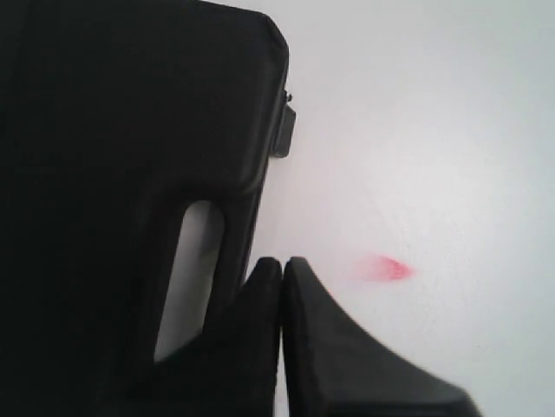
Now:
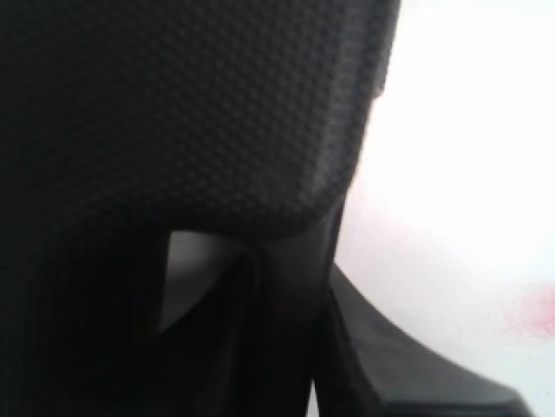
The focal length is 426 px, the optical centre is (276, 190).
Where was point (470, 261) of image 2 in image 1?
[323, 241]
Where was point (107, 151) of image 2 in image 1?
[155, 163]
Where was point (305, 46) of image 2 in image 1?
[227, 130]
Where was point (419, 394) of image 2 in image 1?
on the gripper
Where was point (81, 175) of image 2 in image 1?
[145, 171]
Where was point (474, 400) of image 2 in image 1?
on the gripper
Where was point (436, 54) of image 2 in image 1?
[303, 139]
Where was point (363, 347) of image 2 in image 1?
on the gripper
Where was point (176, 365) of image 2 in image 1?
on the gripper
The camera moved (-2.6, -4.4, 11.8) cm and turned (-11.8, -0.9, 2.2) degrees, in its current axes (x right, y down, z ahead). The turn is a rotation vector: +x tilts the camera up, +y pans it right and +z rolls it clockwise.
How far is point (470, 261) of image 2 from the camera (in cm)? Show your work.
Same point in image 1: (323, 241)
Lens distortion: small
Corrected for the turn = (323, 241) rotated by (11.8, 0.9, -2.2) degrees = (330, 151)
Parallax in x = 330 − 470 = -140 px
Pixels from centre = 330 − 276 = 54 px
Depth = (focal length × move right − pixels from centre × move ahead) ÷ parallax = (426 × (-2.6) − 54 × 11.8) ÷ (-140) = (-1107.6 − 637.2) ÷ (-140) = -1744.8 ÷ (-140) = 12.5 cm
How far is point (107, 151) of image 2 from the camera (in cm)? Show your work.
Same point in image 1: (155, 163)
Lens distortion: small
Corrected for the turn = (155, 163) rotated by (11.8, 0.9, -2.2) degrees = (156, 78)
Parallax in y = 78 − 151 = -73 px
Pixels from centre = 78 − 190 = -112 px
Depth = (focal length × move down − pixels from centre × move ahead) ÷ parallax = (426 × (-4.4) − (-112) × 11.8) ÷ (-73) = (-1874.4 − (-1321.6)) ÷ (-73) = -552.8 ÷ (-73) = 7.6 cm
